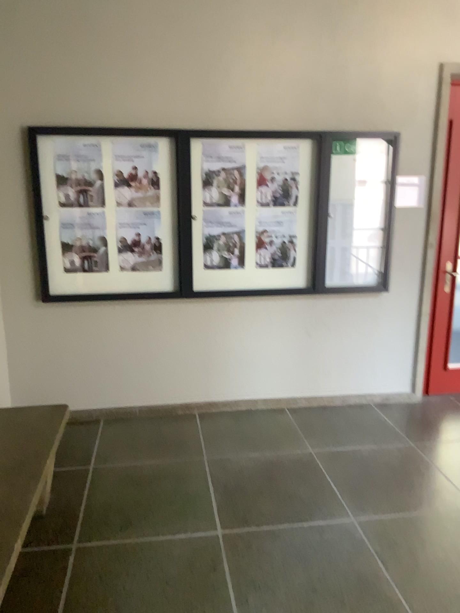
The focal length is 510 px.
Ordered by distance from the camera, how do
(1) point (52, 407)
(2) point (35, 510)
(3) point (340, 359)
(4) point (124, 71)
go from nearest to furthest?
(2) point (35, 510)
(1) point (52, 407)
(4) point (124, 71)
(3) point (340, 359)

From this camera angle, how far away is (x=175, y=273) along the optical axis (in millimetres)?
3541

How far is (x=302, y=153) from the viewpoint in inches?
137

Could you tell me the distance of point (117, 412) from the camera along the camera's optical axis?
144 inches

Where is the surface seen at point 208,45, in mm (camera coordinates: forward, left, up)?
(3268, 132, 1636)

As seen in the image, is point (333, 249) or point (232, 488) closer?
point (232, 488)

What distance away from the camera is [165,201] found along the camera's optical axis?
3420 millimetres

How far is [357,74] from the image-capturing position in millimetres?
3438

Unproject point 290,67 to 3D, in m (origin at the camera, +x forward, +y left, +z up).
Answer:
(3.37, -0.40, 1.54)

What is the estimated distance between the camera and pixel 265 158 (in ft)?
11.4

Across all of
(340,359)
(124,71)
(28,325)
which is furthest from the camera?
(340,359)

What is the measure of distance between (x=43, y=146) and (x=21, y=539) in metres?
2.28

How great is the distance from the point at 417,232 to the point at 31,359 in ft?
9.53

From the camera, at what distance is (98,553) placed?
2.28m

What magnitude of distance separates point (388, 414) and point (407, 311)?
79cm

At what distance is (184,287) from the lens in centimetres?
357

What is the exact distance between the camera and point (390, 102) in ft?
11.5

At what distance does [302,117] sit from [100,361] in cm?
219

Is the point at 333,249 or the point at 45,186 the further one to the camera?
the point at 333,249

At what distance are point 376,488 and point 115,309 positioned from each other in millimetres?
2015

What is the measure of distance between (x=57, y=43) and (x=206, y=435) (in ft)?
8.73

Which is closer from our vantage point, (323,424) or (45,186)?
(45,186)

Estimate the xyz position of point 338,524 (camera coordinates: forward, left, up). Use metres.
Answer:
(2.49, -0.53, -1.10)
